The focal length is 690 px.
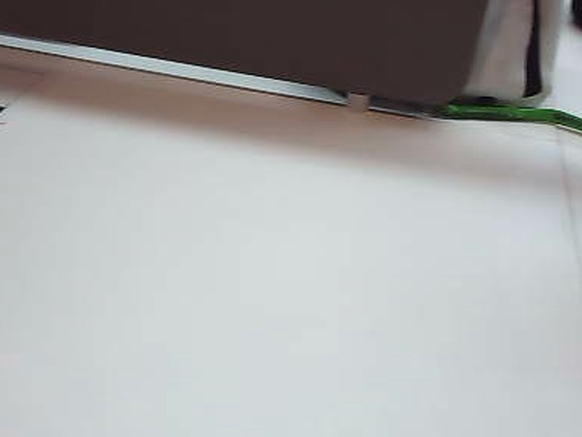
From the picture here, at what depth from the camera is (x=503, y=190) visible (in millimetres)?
614

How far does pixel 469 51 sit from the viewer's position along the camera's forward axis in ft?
2.12

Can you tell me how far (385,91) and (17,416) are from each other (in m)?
0.45

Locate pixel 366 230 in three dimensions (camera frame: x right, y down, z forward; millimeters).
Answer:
(60, 10, 551)

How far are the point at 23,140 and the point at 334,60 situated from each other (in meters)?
0.30

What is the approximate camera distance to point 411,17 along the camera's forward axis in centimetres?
63.8

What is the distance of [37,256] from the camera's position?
19.33 inches

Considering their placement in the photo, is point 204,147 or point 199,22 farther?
point 199,22

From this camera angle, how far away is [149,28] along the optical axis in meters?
0.70

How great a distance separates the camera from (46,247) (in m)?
0.50

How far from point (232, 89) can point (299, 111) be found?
0.08 meters

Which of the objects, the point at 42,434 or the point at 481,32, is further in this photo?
the point at 481,32

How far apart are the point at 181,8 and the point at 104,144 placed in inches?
6.28

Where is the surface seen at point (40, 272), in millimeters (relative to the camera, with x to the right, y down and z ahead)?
(-173, 37, 478)

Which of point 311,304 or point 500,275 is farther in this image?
point 500,275

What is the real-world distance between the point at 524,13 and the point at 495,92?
0.08 meters

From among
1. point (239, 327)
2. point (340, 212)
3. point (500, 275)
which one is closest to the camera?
point (239, 327)

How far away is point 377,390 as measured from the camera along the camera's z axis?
0.42 metres

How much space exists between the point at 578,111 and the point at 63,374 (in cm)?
59.9

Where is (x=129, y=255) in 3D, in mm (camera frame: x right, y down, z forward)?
(-117, 27, 501)

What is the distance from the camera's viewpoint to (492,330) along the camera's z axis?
472 millimetres

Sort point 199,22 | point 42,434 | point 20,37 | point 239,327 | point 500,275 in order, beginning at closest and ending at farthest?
point 42,434
point 239,327
point 500,275
point 199,22
point 20,37

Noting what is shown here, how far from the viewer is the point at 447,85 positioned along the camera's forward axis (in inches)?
26.36
